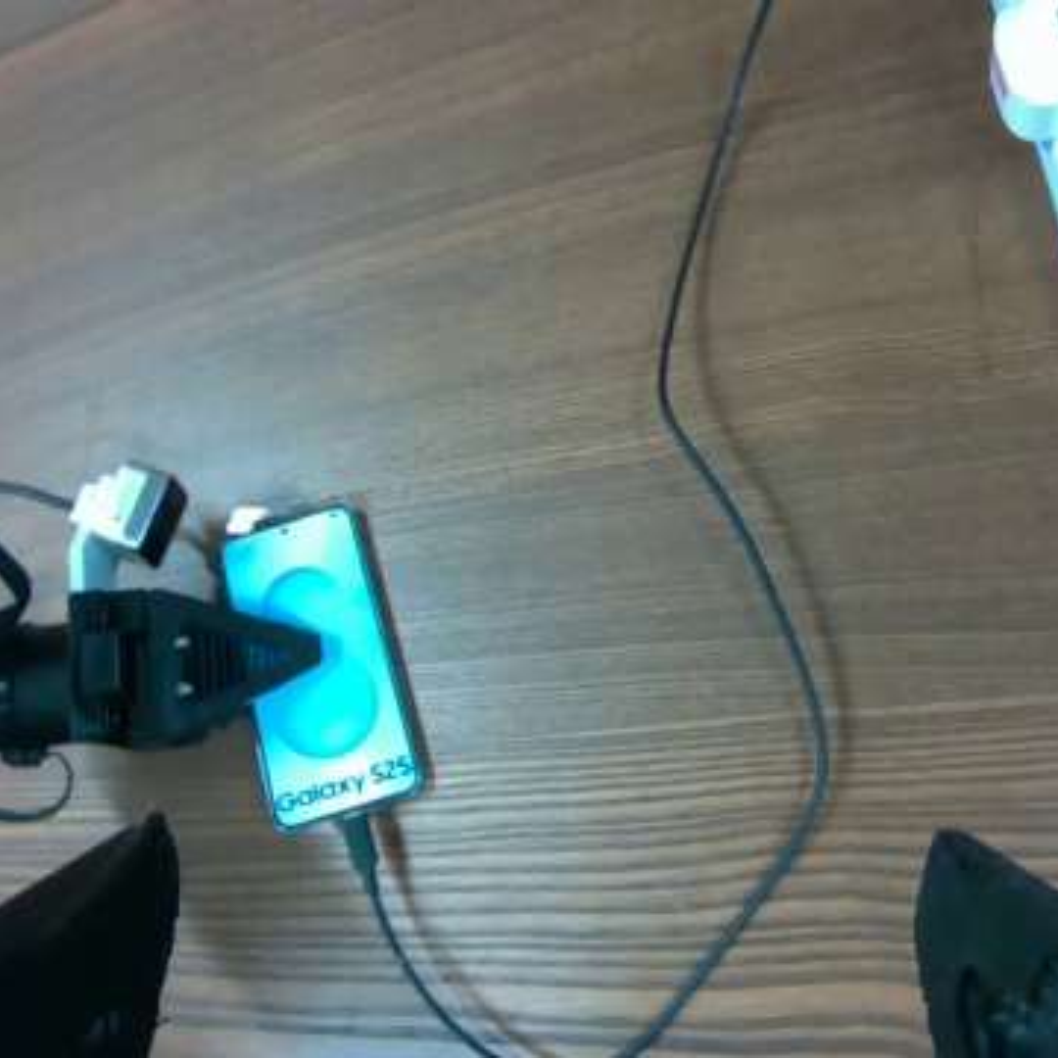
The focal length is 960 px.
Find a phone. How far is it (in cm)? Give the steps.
Pixel: (336, 745)
Endpoints: (281, 523), (352, 808)
Span in pixels = √((352 - 281)² + (808 - 523)²) = 294 px
Physical span ≈ 14.2 cm
Depth = focal length · physical span / span in pixels = 960 · 14.2 / 294 = 46.4 cm
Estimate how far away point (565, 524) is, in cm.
43.8
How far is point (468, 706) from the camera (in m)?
0.437
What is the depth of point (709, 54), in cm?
46.0
